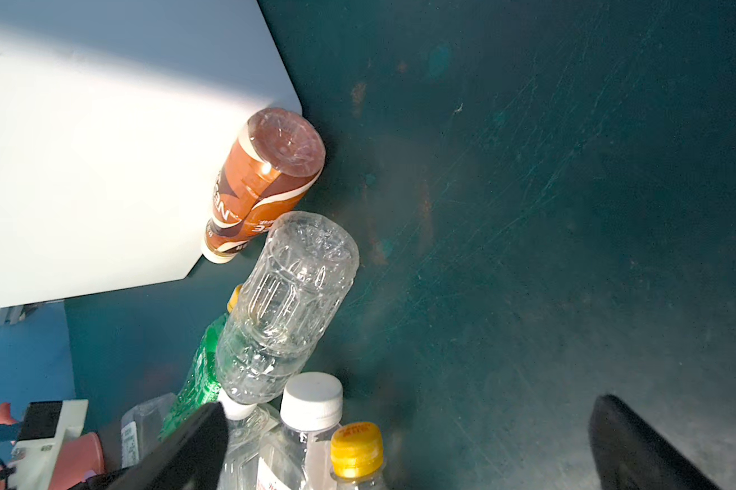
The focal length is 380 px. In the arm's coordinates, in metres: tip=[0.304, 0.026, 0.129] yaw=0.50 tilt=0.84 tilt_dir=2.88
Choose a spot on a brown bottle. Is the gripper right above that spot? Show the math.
Brown bottle: at (272, 166)
Spot straight below the gripper: (543, 328)
Offset right in the image ~ -0.147 m
Offset up in the image ~ 0.084 m
Image right, in the arm's axes = (cos(yaw), sin(yaw)) = (cos(0.50), sin(0.50)) = (0.878, 0.479)
Image up, in the arm's axes = (-sin(yaw), cos(yaw)) = (-0.479, 0.878)
Move = offset right * image right + offset up * image up = -0.147 * (0.878, 0.479) + 0.084 * (-0.479, 0.878) = (-0.169, 0.003) m
New position = tip + move = (0.304, 0.026) + (-0.169, 0.003) = (0.135, 0.029) m
Distance to move = sqrt((-0.169)**2 + 0.003**2) = 0.169 m
Lined up (within 0.02 m)? 0.169 >= 0.02, so no
